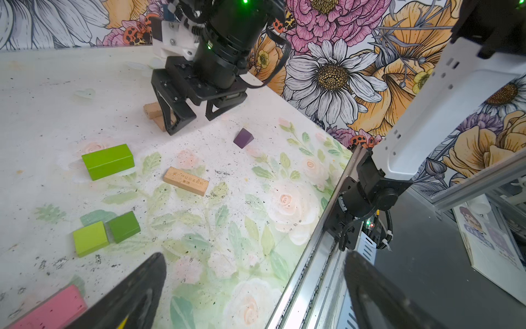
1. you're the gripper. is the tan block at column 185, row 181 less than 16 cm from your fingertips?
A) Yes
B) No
B
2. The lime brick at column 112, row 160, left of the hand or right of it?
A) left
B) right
A
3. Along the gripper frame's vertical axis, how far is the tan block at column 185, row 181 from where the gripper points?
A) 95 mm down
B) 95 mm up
A
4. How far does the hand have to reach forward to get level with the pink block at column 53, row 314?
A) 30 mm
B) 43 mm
B
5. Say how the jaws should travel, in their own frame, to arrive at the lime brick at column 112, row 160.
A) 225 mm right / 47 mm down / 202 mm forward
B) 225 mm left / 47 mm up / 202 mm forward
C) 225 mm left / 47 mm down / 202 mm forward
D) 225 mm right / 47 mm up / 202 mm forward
C
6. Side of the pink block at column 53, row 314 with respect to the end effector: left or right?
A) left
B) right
A
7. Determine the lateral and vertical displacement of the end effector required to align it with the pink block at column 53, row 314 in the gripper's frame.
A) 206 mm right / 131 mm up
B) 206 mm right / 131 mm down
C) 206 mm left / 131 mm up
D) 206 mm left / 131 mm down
D
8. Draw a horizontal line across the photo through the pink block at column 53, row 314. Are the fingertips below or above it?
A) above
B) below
A
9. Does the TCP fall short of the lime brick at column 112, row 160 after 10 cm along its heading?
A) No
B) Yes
B
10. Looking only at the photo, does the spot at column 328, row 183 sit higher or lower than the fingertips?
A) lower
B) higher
B
